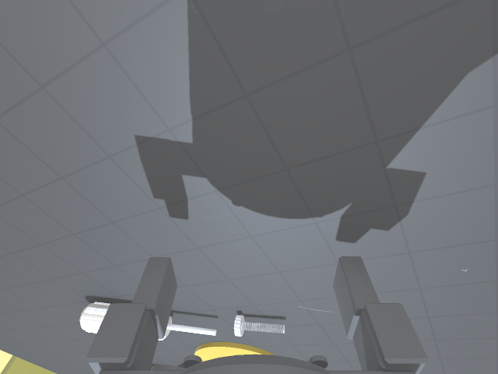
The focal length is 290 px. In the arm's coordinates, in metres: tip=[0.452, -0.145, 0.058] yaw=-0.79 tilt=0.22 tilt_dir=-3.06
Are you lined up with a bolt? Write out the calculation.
Bolt: at (244, 326)
Going straight down, the gripper lands at: (261, 230)
Offset right in the picture ≈ -0.010 m
Offset up in the picture ≈ -0.103 m
Picture right, in the arm's axes = (cos(yaw), sin(yaw)) = (cos(-0.79), sin(-0.79)) = (0.704, -0.710)
Picture up, in the arm's axes = (-sin(yaw), cos(yaw)) = (0.710, 0.704)
Move = offset right × picture right + offset up × picture up = -0.010 × (0.704, -0.710) + (-0.103) × (0.710, 0.704) = (-0.080, -0.065) m
New position = tip + move = (0.452, -0.145) + (-0.080, -0.065) = (0.372, -0.210) m
Distance to move = √((-0.080)² + (-0.065)²) = 0.103 m
Lined up (within 0.02 m)? 0.103 ≥ 0.02, so no
